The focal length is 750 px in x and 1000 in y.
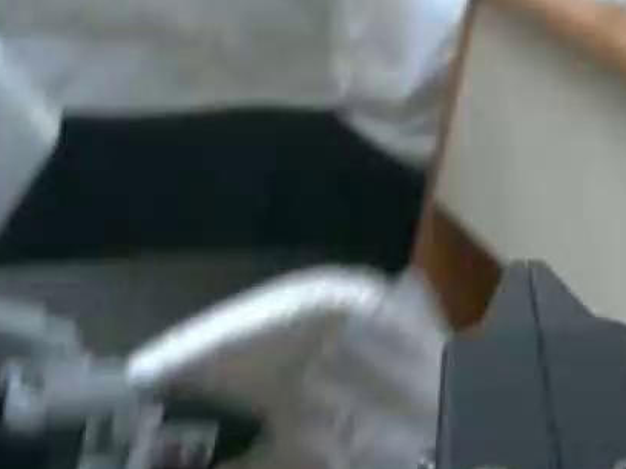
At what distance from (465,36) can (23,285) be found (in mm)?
381

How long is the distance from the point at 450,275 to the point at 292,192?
0.16m

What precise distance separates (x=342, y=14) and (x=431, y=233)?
215 millimetres

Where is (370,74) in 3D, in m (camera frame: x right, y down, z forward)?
(0.054, -0.108, 0.672)

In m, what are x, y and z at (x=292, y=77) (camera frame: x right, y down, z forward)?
(-0.013, -0.092, 0.597)

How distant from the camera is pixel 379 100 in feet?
2.25

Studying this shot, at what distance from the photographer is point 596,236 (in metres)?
0.51

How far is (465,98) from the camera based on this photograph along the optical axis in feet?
2.08

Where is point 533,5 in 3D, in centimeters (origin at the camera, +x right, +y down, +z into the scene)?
(16.7, -13.2, 54.8)

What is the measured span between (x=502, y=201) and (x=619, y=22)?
15.4 centimetres

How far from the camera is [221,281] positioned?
709mm

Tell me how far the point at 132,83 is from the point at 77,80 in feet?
0.12

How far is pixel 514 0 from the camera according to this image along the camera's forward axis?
568 millimetres

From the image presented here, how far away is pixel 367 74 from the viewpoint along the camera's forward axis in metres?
0.67

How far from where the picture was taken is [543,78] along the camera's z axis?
0.55 m

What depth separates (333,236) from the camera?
2.448ft

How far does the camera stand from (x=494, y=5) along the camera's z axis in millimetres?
597
